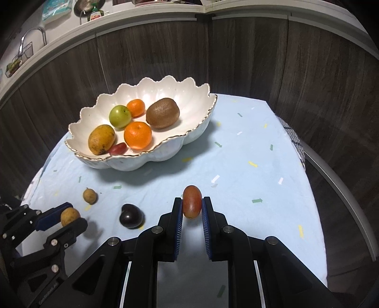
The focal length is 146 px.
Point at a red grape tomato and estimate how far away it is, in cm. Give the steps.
Pixel: (192, 204)
Opposite edges: (190, 219), (193, 185)
Apparent size = √((193 − 190)² + (219 − 185)²) = 34 px
Real size ≈ 2.9 cm
Depth = focal length × real size ÷ apparent size = 146 × 2.9 ÷ 34 = 12.5 cm
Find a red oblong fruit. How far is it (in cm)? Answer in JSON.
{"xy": [117, 148], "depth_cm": 21.7}
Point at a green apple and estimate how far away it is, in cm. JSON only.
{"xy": [119, 117], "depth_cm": 25.1}
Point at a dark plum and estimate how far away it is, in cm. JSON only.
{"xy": [131, 215], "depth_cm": 14.1}
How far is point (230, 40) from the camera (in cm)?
36.3
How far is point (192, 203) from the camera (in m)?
0.115
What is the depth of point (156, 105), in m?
0.238
